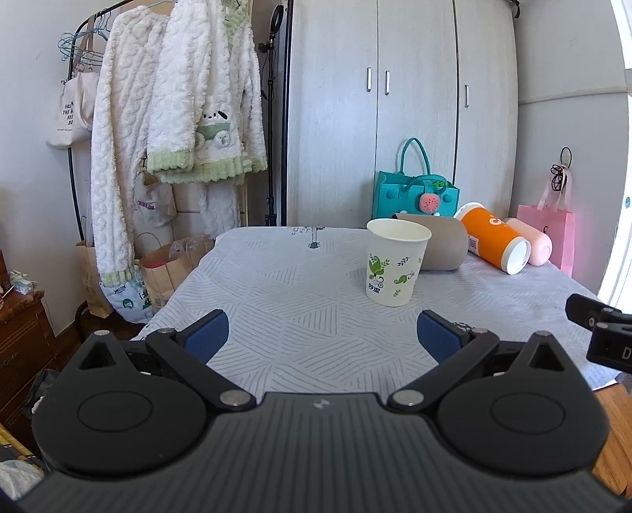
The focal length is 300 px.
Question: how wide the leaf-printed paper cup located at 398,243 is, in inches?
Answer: 2.1 in

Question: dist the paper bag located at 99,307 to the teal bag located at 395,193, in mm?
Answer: 1283 mm

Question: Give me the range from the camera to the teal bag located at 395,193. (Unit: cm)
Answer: 92.3 cm

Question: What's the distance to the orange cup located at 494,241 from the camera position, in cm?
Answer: 39.1 cm

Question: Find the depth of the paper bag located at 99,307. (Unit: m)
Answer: 1.001 m

